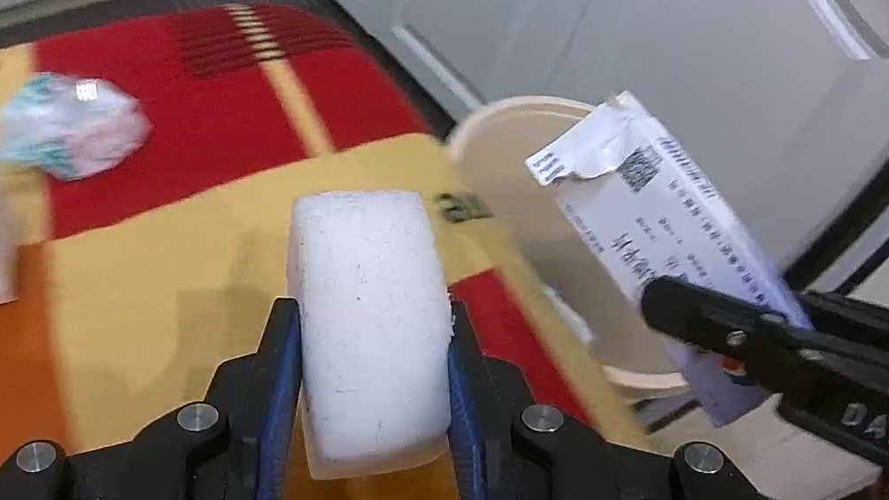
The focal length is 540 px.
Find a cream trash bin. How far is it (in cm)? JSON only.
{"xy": [508, 133], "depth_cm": 43.6}
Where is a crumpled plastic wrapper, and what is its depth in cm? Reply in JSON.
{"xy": [77, 128], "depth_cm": 20.5}
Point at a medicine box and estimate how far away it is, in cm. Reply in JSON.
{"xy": [656, 229], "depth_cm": 16.2}
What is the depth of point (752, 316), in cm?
12.6
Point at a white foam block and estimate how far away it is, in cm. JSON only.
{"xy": [370, 327], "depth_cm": 9.5}
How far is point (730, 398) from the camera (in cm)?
14.4
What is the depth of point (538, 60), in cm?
79.8
